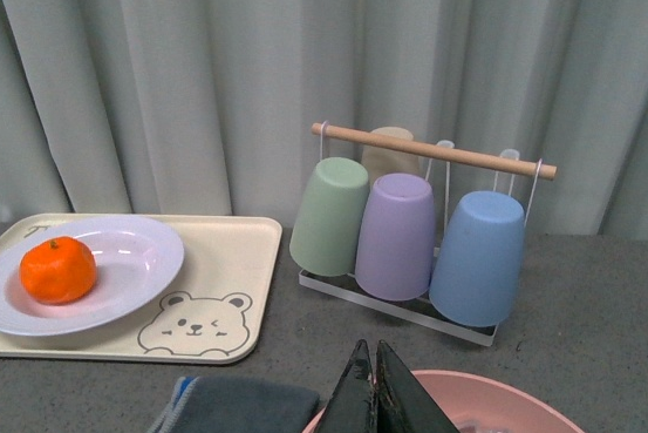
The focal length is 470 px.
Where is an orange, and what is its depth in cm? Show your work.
Position in the image: (59, 268)
Opposite edges: (43, 242), (73, 301)
Span in the image = sqrt((73 - 43)**2 + (301 - 242)**2) = 66 px
Real span ~ 7.3 cm
Distance = focal length * real span / span in the image = 470 * 7.3 / 66 = 52.0 cm
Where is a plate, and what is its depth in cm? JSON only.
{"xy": [137, 250], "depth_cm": 60.4}
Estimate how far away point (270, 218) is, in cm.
68.1
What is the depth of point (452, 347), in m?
0.47
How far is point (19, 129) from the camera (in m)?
0.60
